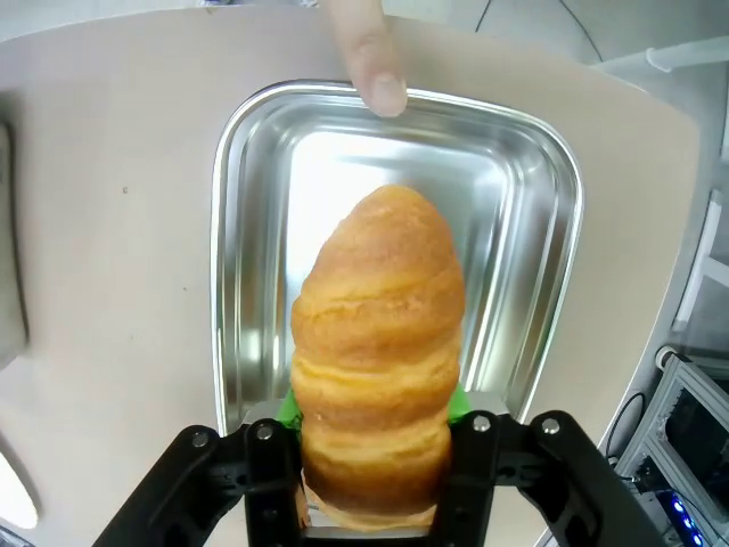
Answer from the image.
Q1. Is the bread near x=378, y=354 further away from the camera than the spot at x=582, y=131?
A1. Nope.

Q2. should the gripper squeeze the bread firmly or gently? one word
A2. gently

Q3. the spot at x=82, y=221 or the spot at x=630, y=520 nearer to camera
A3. The spot at x=630, y=520.

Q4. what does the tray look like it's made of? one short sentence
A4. It looks like shiny metal, probably stainless steel.

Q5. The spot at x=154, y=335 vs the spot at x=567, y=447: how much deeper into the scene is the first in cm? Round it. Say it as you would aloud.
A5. Twelve centimetres.

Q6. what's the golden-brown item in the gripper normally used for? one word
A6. eating

